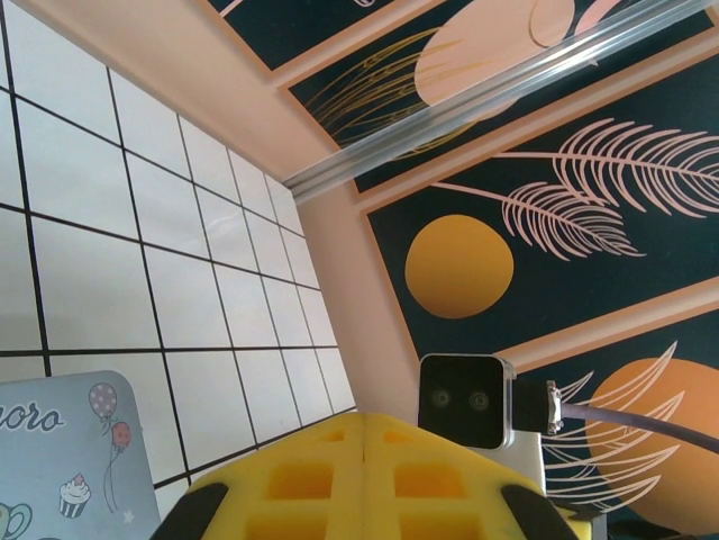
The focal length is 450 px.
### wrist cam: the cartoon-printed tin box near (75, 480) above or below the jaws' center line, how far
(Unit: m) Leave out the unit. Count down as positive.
0.092

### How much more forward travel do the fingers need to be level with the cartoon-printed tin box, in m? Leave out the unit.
0.060

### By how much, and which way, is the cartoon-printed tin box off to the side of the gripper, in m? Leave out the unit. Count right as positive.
-0.123

